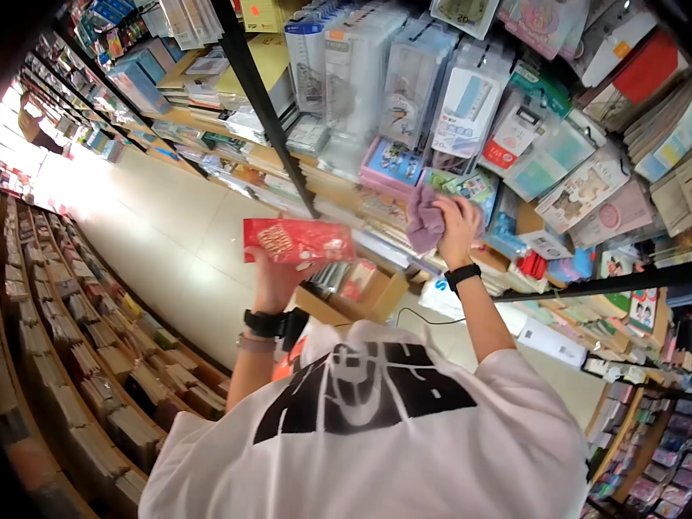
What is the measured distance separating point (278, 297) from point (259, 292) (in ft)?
0.11

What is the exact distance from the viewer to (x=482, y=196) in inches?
22.60

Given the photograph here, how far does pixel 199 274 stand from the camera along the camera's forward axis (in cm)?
147.7

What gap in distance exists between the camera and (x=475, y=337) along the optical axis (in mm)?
405

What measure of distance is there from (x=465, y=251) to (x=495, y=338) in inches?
6.64

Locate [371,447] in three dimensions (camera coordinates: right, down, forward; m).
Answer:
(0.017, 0.144, 0.167)

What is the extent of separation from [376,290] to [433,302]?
27.6cm

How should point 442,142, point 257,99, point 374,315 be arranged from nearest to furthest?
point 442,142 < point 257,99 < point 374,315

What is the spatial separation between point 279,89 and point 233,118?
18.6 centimetres

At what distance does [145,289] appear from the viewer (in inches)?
60.97

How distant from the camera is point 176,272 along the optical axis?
149.5cm

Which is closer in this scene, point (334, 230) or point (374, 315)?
point (334, 230)

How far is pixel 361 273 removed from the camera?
4.142 feet

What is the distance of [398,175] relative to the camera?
566mm

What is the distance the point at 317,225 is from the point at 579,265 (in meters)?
0.62

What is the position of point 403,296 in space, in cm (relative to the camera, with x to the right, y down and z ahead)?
(28.9, 18.9, 132.2)

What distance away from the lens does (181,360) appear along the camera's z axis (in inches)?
45.09

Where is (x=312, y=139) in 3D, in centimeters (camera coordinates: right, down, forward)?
(-8.9, -30.2, 62.2)

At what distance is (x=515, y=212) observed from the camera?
0.55 meters

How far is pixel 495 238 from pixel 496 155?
0.780ft

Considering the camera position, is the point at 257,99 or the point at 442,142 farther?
the point at 257,99

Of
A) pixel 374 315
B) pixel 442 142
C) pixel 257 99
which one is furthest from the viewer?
pixel 374 315

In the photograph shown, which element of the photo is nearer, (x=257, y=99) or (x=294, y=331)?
(x=294, y=331)
